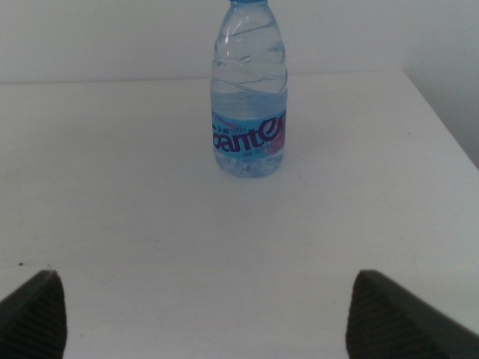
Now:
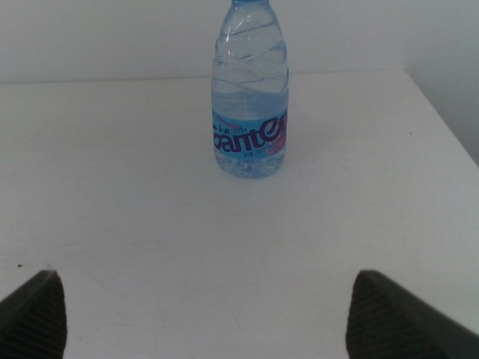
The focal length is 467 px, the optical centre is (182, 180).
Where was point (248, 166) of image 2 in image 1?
[247, 165]
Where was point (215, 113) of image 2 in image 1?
[215, 113]
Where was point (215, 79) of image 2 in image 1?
[215, 79]
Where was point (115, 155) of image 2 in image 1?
[115, 155]
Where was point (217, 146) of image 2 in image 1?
[217, 146]
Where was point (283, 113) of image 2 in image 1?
[282, 113]
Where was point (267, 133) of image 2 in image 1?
[266, 133]
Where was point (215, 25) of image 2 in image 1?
[215, 26]
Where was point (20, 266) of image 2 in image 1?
[21, 264]
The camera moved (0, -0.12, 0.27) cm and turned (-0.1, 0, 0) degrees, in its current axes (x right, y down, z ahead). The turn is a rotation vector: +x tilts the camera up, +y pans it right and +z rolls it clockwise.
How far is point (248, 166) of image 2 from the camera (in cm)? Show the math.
Same point in image 1: (247, 165)
Lens distortion: small
With the camera's turn undone = (247, 165) rotated by (0.1, 0, 0) degrees = (247, 164)
Disparity in y = 164 - 166 = -2 px, too small to triangulate
Depth ≈ 40.0 cm
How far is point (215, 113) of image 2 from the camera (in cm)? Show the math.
Same point in image 1: (215, 113)
Lens distortion: small
With the camera's turn undone = (215, 113) rotated by (0.1, 0, 0) degrees = (215, 112)
Disparity in y = 112 - 113 = -1 px, too small to triangulate
Depth ≈ 38.9 cm
